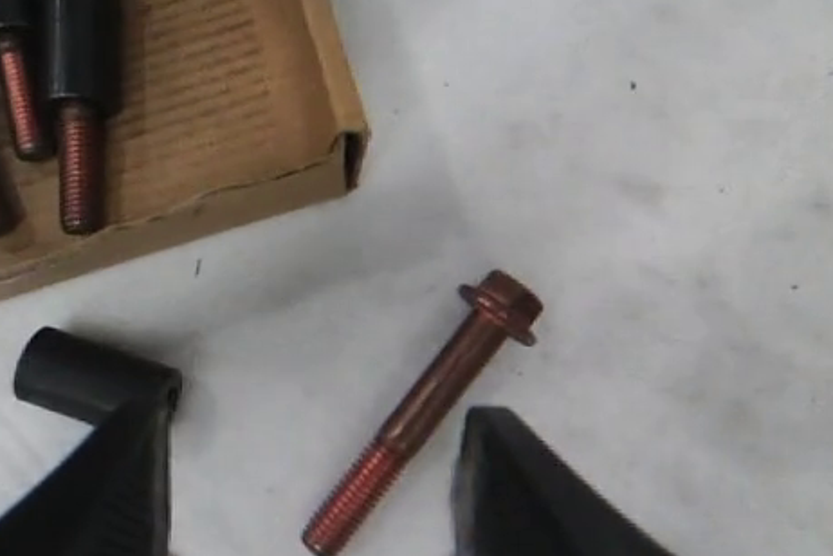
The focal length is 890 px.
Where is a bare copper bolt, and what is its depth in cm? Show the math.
Location: (507, 311)
Opposite edges: (365, 520), (519, 282)
Span in pixels = sqrt((519 - 365)^2 + (520 - 282)^2) = 283 px
Real span: about 6.4 cm
Depth = focal length * real span / span in pixels = 890 * 6.4 / 283 = 20.1 cm
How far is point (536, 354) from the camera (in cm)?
21.0
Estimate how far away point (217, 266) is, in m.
0.222
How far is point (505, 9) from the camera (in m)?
0.236
